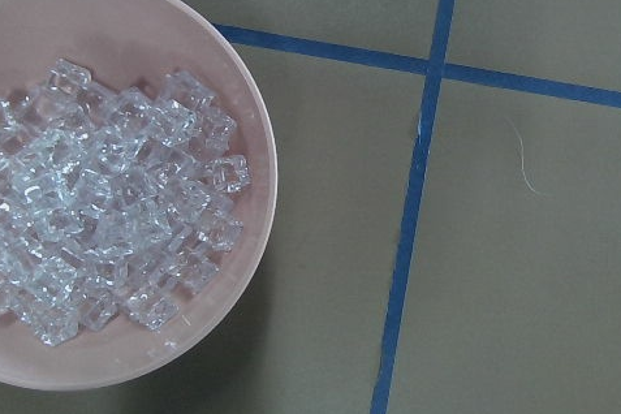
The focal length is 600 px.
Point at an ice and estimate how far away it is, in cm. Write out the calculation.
Position in the image: (96, 214)
Edges: (73, 63), (112, 317)
Size in pixels = √((112 − 73)² + (317 − 63)²) = 257 px
Physical size ≈ 14.9 cm
Depth = focal length × physical size ÷ size in pixels = 600 × 14.9 ÷ 257 = 34.8 cm
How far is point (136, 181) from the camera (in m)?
0.34
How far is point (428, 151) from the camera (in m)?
0.39
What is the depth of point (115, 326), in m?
0.34
